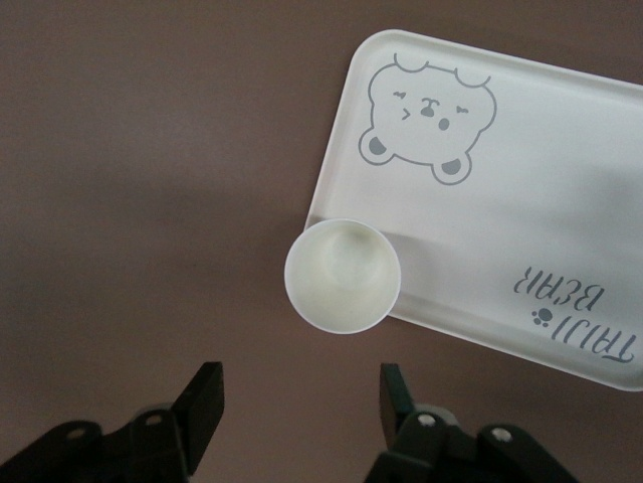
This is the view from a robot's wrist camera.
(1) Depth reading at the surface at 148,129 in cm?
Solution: 35.6cm
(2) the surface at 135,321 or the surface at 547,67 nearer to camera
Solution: the surface at 547,67
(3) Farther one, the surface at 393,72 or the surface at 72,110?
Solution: the surface at 72,110
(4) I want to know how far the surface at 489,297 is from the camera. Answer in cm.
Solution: 32.1cm
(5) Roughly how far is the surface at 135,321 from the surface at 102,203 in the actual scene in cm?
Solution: 11.7cm
